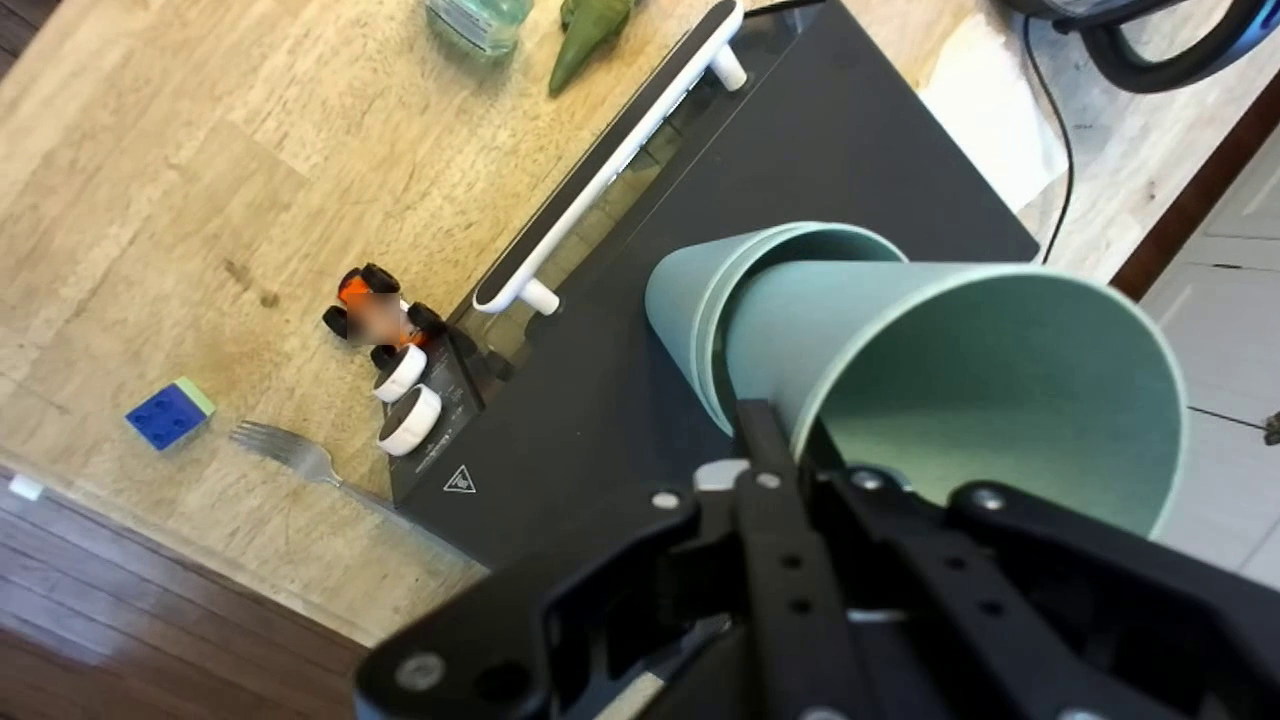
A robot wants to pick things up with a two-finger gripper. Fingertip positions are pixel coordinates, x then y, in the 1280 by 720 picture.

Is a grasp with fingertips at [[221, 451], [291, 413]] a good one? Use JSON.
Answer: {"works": true}

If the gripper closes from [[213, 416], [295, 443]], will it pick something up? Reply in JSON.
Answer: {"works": false, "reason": "blocked"}

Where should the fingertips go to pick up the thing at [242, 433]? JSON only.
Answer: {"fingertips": [[244, 456], [265, 406]]}

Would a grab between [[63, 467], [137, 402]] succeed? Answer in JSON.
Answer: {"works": false, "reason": "finger_hits_object"}

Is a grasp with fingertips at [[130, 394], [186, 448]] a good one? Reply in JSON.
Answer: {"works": true}

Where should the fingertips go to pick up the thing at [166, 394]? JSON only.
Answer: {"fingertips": [[152, 379], [200, 437]]}

